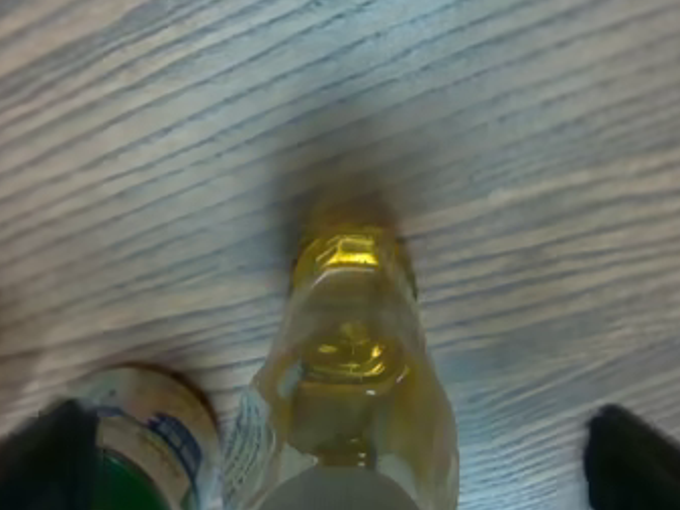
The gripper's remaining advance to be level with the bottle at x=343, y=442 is 0.007 m.
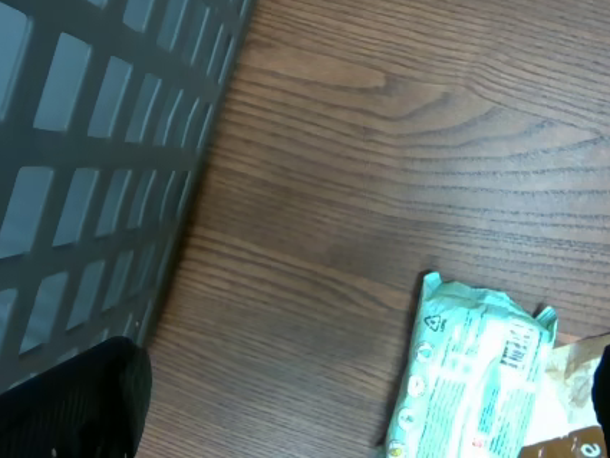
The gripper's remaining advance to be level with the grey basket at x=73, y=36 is 0.056 m.
